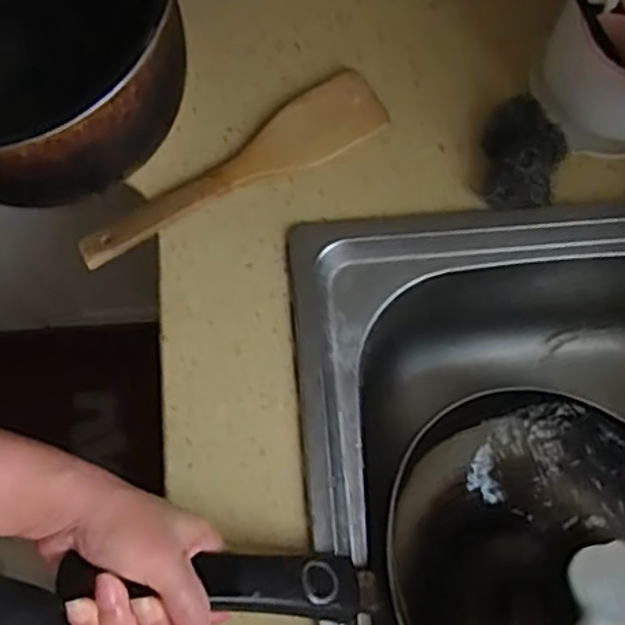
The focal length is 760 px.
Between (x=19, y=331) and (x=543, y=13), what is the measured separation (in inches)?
35.88

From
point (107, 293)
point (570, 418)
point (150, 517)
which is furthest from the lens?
point (107, 293)

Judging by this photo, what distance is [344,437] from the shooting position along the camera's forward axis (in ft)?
1.733

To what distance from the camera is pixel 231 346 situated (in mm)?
535

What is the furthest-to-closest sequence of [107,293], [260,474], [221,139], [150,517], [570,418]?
[107,293]
[570,418]
[221,139]
[260,474]
[150,517]

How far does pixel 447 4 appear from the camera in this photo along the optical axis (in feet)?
1.962

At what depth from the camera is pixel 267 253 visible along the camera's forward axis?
558 mm

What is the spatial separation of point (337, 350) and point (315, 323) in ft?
0.082

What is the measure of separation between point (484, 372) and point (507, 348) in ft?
0.101

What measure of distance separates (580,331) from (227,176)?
0.351 m

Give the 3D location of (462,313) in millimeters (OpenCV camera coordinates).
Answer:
(132, 1, 666)

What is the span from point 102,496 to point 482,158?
0.352m

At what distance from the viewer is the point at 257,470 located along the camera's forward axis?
52.0 cm

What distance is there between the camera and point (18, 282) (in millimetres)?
1015

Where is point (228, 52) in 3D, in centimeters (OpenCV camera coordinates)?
(-6.4, -19.8, 58.7)

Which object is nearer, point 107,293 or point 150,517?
point 150,517

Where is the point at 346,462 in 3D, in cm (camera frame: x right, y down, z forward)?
(2.4, 10.3, 52.4)

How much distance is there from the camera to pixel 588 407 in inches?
24.98

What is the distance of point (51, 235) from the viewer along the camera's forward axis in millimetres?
864

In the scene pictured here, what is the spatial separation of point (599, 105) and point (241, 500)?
13.93 inches

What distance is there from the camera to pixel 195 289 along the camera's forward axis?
1.802ft

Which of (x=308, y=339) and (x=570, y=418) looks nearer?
(x=308, y=339)
